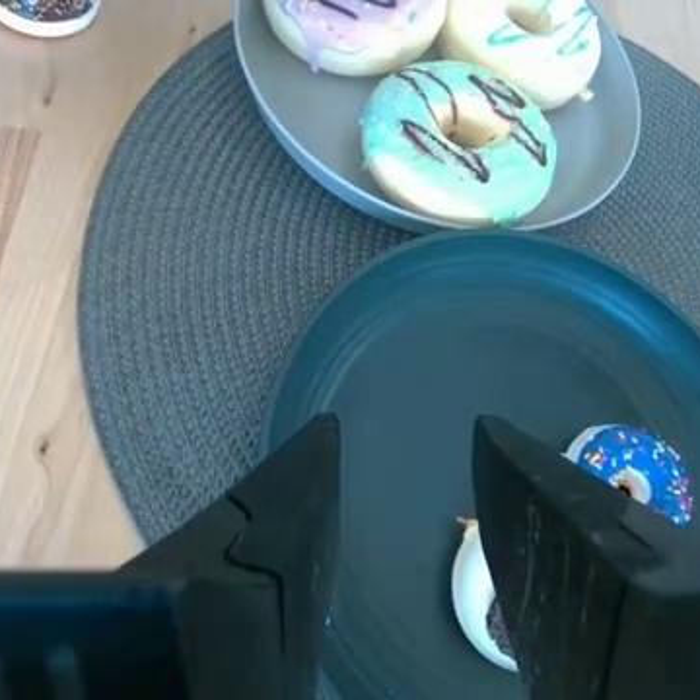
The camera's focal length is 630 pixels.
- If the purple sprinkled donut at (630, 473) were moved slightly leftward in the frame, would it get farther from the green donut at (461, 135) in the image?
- no
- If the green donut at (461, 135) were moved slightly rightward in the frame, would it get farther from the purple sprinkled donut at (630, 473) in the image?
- no
